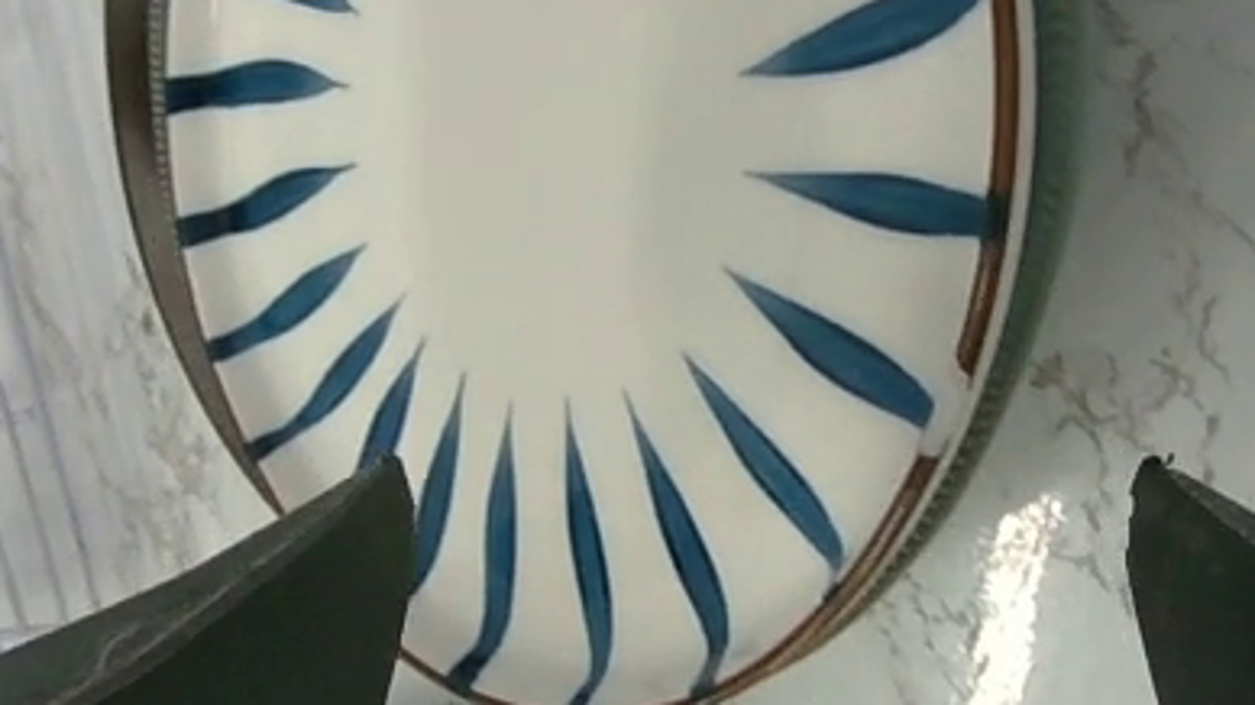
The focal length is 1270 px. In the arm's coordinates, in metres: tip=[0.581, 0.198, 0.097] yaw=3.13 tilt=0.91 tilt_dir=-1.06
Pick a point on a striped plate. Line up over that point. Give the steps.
Striped plate: pixel (774, 486)
Spot straight below the gripper: (879, 458)
Error right in the image ≈ -0.019 m
Error up in the image ≈ -0.007 m
Image right, in the arm's axes = (cos(yaw), sin(yaw)) = (cos(3.13), sin(3.13)) = (-1.000, 0.012)
Image up, in the arm's axes = (-sin(yaw), cos(yaw)) = (-0.012, -1.000)
Move = error right · image right + error up · image up = -0.019 · (-1.000, 0.012) + (-0.007) · (-0.012, -1.000) = (0.019, 0.007) m
New position = tip + move = (0.581, 0.198) + (0.019, 0.007) = (0.600, 0.205) m
Length of the move = √(0.019² + 0.007²) = 0.02025 m
Lined up before moving (within 0.02 m)? 0.02025 ≥ 0.02, so no
